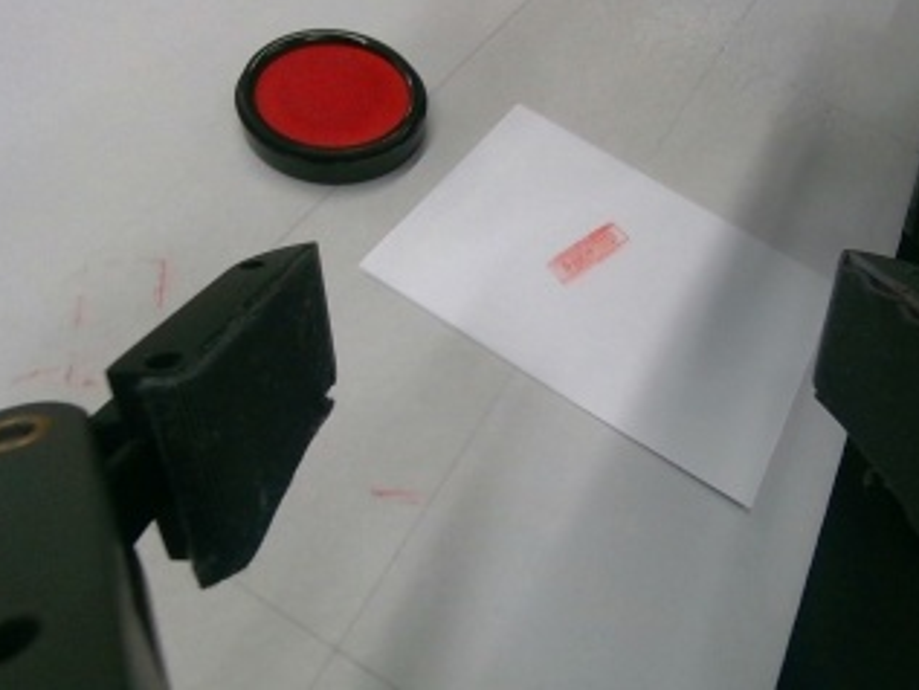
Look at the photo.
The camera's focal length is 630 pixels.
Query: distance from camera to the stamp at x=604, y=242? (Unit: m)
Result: 0.237 metres
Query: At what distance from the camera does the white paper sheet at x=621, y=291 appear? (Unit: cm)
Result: 22.7 centimetres
